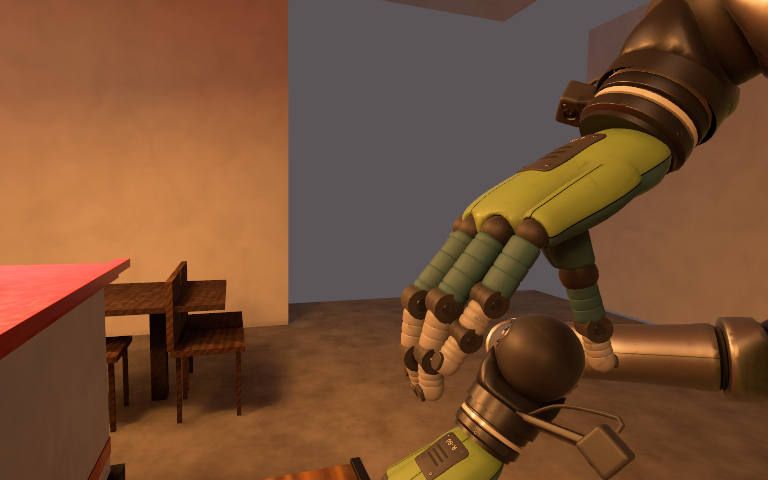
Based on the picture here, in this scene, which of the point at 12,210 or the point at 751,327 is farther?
the point at 12,210

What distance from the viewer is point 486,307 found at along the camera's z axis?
200 millimetres

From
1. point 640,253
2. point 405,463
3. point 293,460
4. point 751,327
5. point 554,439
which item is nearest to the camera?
point 405,463

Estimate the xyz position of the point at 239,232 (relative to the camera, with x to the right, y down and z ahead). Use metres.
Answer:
(-1.576, -0.082, 4.817)

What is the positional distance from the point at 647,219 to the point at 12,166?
6902 mm

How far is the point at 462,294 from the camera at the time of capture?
214 mm

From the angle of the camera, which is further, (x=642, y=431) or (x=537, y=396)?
(x=642, y=431)

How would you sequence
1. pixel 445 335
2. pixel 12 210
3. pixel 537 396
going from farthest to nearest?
pixel 12 210 → pixel 537 396 → pixel 445 335

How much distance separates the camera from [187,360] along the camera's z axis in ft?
10.690

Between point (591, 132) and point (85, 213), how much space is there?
5096 millimetres

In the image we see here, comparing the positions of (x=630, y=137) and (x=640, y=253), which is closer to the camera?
(x=630, y=137)

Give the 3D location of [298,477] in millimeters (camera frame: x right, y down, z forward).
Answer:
(-180, 499, 928)

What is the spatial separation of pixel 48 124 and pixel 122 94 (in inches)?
27.89

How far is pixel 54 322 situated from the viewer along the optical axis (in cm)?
145.8

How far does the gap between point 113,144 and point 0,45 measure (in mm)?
1205

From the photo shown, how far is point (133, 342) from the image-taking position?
435.2cm

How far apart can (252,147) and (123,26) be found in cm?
162.2

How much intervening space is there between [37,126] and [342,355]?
3.578 metres

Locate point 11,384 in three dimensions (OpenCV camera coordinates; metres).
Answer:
(-0.988, 0.383, 1.171)

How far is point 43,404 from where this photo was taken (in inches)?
53.82

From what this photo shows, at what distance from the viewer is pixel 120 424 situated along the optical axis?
2.782 metres

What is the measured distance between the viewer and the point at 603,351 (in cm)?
26.8

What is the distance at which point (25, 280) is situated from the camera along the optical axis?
1606 millimetres
